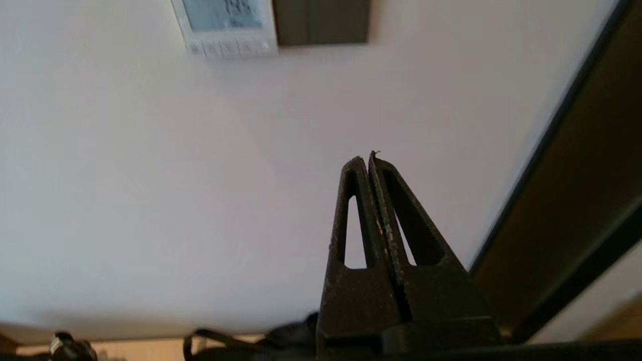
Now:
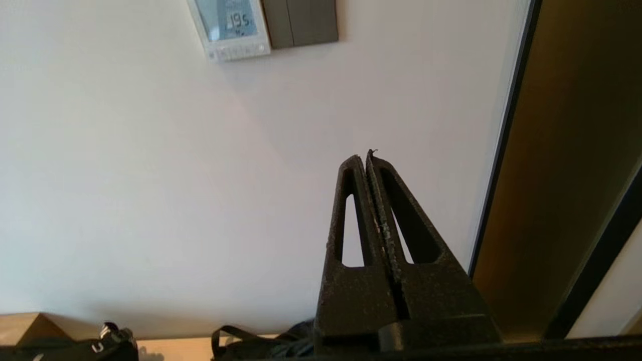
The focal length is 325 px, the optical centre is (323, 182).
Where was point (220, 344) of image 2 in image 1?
[193, 350]
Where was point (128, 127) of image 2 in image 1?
[78, 128]
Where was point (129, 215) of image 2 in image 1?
[84, 225]
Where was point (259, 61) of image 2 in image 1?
[260, 60]
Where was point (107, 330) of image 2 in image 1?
[59, 343]
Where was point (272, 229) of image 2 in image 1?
[259, 243]
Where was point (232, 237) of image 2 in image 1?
[211, 250]
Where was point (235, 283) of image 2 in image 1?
[212, 292]
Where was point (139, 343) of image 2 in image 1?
[99, 347]
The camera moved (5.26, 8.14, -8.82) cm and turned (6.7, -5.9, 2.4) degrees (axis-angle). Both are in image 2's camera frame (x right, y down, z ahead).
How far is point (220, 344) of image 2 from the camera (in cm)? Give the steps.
In image 1: (193, 350)
Lens distortion: small
Corrected for the turn = (193, 350) rotated by (-6.7, 5.9, -2.4) degrees = (231, 399)
Parallax in y = 399 - 344 = 55 px
Pixels from centre = 399 - 182 = 217 px
Depth = (focal length * move down - pixels from centre * move ahead) / parallax = (325 * 8.14 - 217 * (-8.82)) / 55 = (2645.5 - (-1913.94)) / 55 = 4559.44 / 55 = 82.9 cm
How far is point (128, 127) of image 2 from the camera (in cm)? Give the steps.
In image 1: (78, 128)
Lens distortion: small
Corrected for the turn = (78, 128) rotated by (-6.7, 5.9, -2.4) degrees = (128, 178)
Parallax in y = 178 - 127 = 51 px
Pixels from centre = 178 - 182 = -4 px
Depth = (focal length * move down - pixels from centre * move ahead) / parallax = (325 * 8.14 - (-4) * (-8.82)) / 51 = (2645.5 - 35.28) / 51 = 2610.22 / 51 = 51.2 cm
